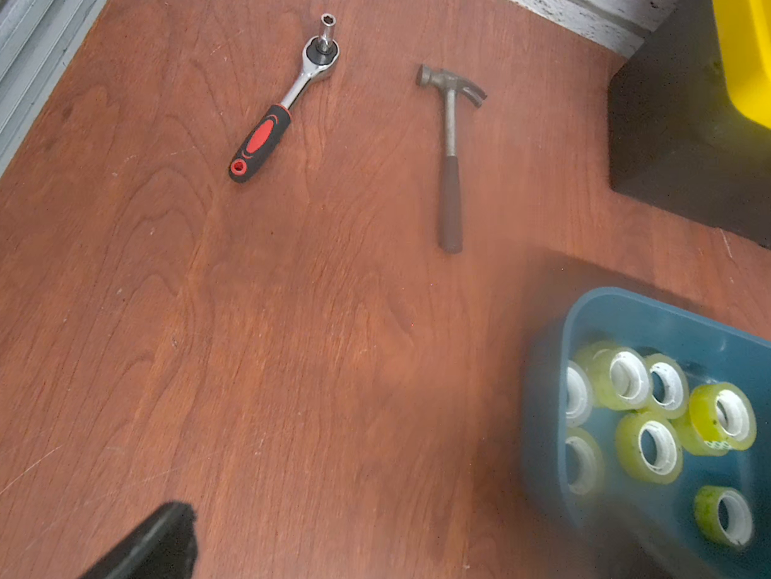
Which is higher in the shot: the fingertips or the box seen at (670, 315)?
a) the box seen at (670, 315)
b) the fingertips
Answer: a
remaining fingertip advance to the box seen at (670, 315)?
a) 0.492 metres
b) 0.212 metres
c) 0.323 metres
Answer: b
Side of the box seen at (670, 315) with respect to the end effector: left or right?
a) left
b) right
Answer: b
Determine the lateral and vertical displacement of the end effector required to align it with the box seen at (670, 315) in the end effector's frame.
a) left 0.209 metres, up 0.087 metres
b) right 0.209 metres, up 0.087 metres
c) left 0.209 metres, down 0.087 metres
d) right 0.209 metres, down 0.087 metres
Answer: d
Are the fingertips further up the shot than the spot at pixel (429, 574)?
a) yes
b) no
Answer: a
